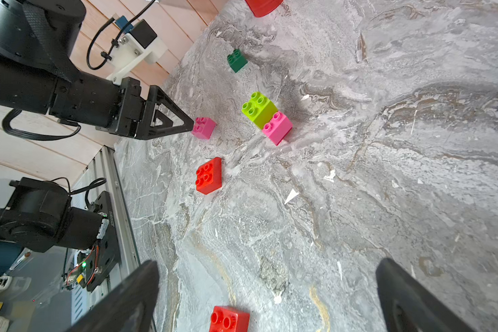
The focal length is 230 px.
1. gripper close to the lime green brick located at (258,108): should it move right or left to line up?
left
2. Straight-line check: does the pink brick located at (279,125) lie more than 40 cm from the fingertips? Yes or no?
no
